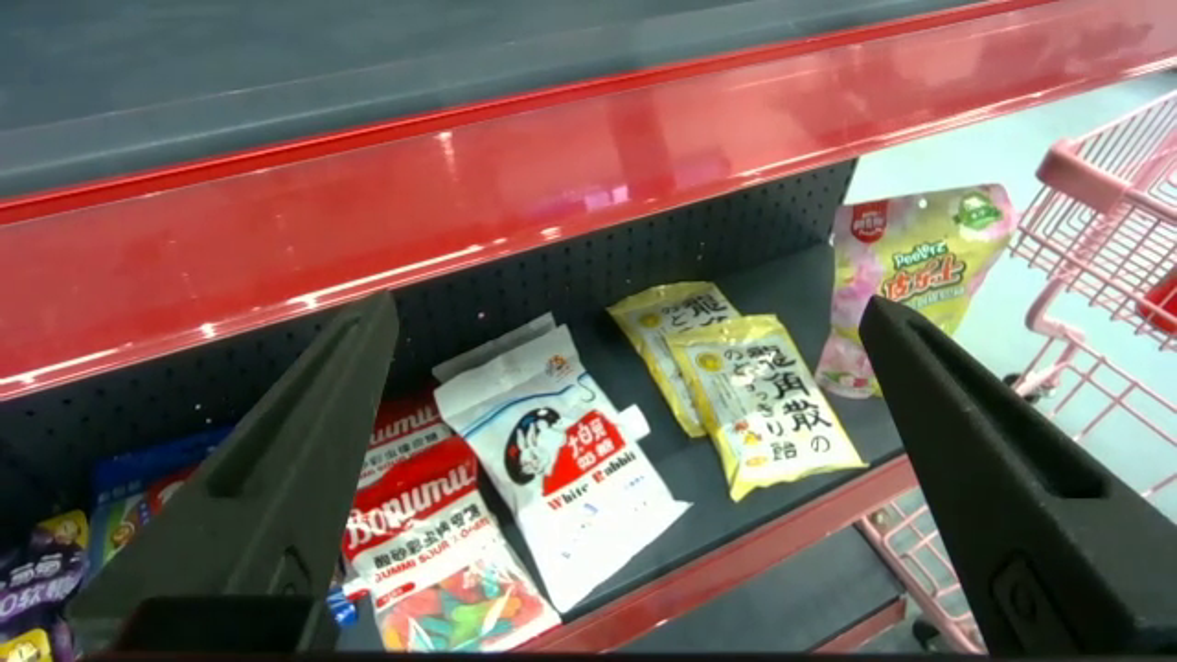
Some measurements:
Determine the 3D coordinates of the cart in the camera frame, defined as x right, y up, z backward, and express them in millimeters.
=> (464, 95, -536)
